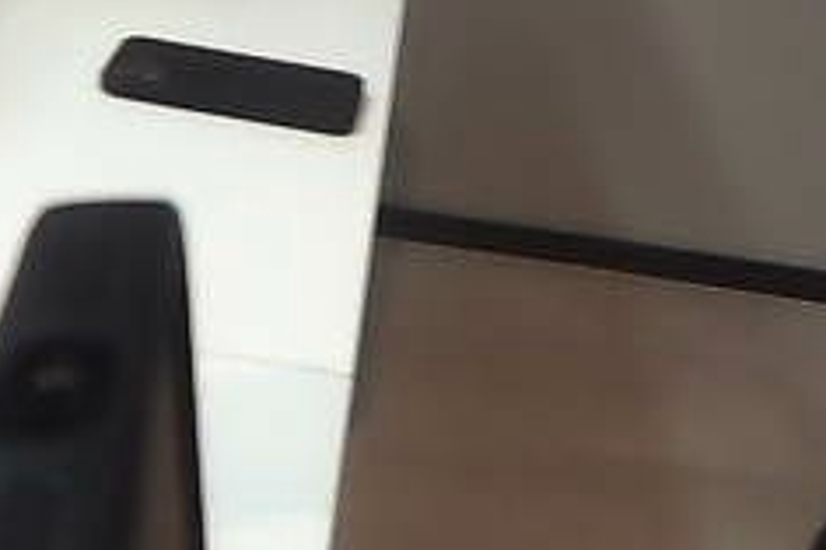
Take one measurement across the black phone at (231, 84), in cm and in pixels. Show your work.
Physical size ≈ 16.4 cm
Opposite edges: (108, 64), (360, 106)
Apparent size = sqrt((360 - 108)^2 + (106 - 64)^2) = 255 px
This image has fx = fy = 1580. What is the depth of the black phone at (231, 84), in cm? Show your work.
Distance = focal length * physical size / apparent size = 1580 * 16.4 / 255 = 101.6 cm
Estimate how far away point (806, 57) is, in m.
2.301
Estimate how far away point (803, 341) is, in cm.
243.3
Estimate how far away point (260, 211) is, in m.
0.890
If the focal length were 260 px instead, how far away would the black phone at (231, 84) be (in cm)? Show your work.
Distance = focal length * physical size / apparent size = 260 * 16.4 / 255 = 16.7 cm
